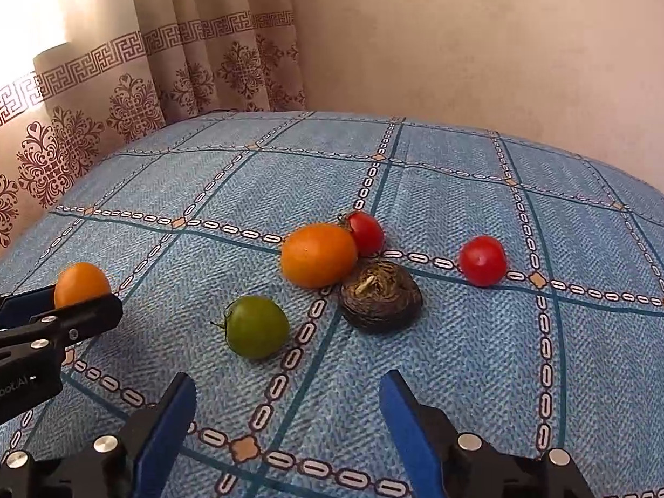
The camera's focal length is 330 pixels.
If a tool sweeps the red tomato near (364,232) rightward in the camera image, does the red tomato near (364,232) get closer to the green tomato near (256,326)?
No.
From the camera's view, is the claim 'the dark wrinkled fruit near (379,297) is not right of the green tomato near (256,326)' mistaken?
Yes.
